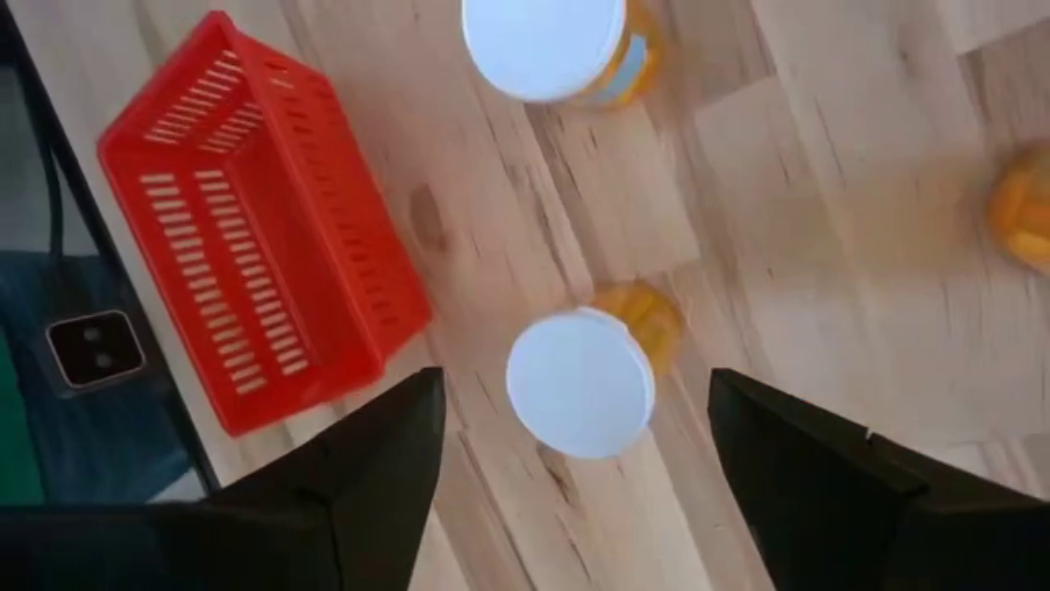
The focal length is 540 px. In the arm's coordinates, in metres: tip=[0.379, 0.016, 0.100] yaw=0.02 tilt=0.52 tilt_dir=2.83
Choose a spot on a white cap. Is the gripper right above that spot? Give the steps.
White cap: pixel (581, 384)
Going straight down, the gripper lands at: (696, 298)
Error right in the image: about -0.018 m
Error up in the image: about -0.016 m
Image right, in the arm's axes = (cos(yaw), sin(yaw)) = (cos(0.02), sin(0.02)) = (1.000, 0.020)
Image up, in the arm's axes = (-sin(yaw), cos(yaw)) = (-0.020, 1.000)
Move = error right * image right + error up * image up = -0.018 * (1.000, 0.020) + (-0.016) * (-0.020, 1.000) = (-0.018, -0.016) m
Goal = tip + move = (0.379, 0.016) + (-0.018, -0.016) = (0.361, 0.000) m
Distance to move = sqrt((-0.018)^2 + (-0.016)^2) = 0.024 m
Lined up (within 0.02 m)? 0.024 >= 0.02, so no
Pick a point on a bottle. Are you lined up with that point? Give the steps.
Bottle: pixel (1019, 212)
Going straight down, the gripper lands at: (696, 298)
Error right in the image: about 0.089 m
Error up in the image: about 0.034 m
Image right, in the arm's axes = (cos(yaw), sin(yaw)) = (cos(0.02), sin(0.02)) = (1.000, 0.020)
Image up, in the arm's axes = (-sin(yaw), cos(yaw)) = (-0.020, 1.000)
Move = error right * image right + error up * image up = 0.089 * (1.000, 0.020) + 0.034 * (-0.020, 1.000) = (0.088, 0.036) m
Goal = tip + move = (0.379, 0.016) + (0.088, 0.036) = (0.467, 0.052) m
Distance to move = sqrt(0.088^2 + 0.036^2) = 0.095 m
Lined up (within 0.02 m)? 0.095 >= 0.02, so no
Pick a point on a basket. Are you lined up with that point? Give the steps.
Basket: pixel (250, 199)
Going straight down, the gripper lands at: (696, 298)
Error right in the image: about -0.233 m
Error up in the image: about 0.035 m
Image right, in the arm's axes = (cos(yaw), sin(yaw)) = (cos(0.02), sin(0.02)) = (1.000, 0.020)
Image up, in the arm's axes = (-sin(yaw), cos(yaw)) = (-0.020, 1.000)
Move = error right * image right + error up * image up = -0.233 * (1.000, 0.020) + 0.035 * (-0.020, 1.000) = (-0.234, 0.030) m
Goal = tip + move = (0.379, 0.016) + (-0.234, 0.030) = (0.145, 0.046) m
Distance to move = sqrt((-0.234)^2 + 0.030^2) = 0.236 m
Lined up (within 0.02 m)? 0.236 >= 0.02, so no
